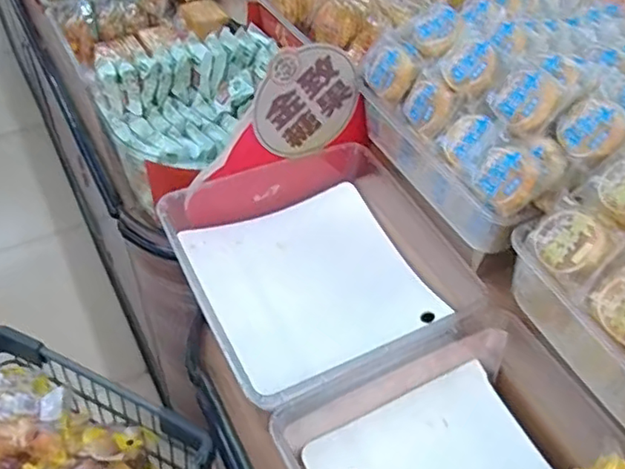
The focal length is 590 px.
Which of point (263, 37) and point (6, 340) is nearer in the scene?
point (6, 340)

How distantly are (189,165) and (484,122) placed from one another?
398 mm

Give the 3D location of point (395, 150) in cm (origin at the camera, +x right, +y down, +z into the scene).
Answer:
(10.7, -10.9, 76.2)

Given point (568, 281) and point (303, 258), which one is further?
point (303, 258)

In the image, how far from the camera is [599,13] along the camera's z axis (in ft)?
2.383

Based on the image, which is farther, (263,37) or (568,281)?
(263,37)

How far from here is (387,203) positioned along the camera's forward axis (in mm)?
817

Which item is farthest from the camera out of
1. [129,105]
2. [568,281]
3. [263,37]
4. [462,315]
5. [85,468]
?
[263,37]

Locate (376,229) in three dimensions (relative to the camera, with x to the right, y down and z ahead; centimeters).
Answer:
(9.3, -0.7, 85.4)

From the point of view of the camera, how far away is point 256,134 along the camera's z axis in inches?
30.00

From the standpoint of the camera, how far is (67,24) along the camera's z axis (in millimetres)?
1094

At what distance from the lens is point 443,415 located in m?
0.653

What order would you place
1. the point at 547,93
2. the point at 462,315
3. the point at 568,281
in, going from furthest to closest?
1. the point at 462,315
2. the point at 547,93
3. the point at 568,281

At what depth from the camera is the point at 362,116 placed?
826 mm

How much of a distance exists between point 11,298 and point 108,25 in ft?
3.385

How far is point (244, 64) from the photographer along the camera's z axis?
0.947m

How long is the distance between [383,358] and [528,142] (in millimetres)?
274

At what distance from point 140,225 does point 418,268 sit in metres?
0.474

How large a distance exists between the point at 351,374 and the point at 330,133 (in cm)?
35.5

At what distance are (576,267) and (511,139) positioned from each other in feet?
0.509

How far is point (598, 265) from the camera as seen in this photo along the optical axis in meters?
0.537

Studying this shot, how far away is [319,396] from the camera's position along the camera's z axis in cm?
59.3

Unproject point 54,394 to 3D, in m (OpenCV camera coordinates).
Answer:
(-0.322, 0.200, 0.734)
